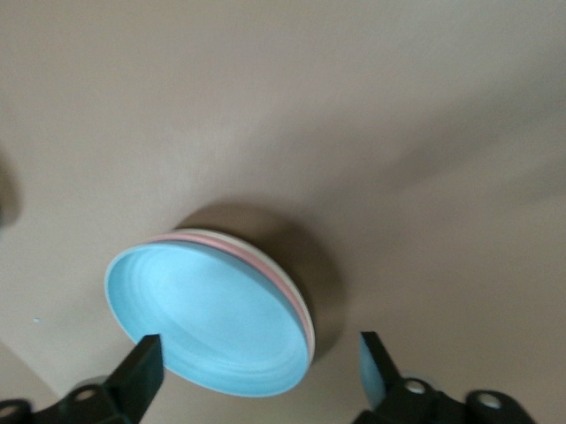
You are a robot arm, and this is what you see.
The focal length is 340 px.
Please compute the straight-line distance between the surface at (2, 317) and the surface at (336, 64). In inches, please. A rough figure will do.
roughly 22 inches
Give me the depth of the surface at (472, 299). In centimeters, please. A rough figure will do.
Its depth is about 26 centimeters.
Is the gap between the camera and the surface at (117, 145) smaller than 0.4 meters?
Yes.
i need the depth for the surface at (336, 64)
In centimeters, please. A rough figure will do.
Its depth is about 22 centimeters.
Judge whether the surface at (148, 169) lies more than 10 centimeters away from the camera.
Yes.
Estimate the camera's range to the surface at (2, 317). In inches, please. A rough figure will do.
19 inches, roughly.
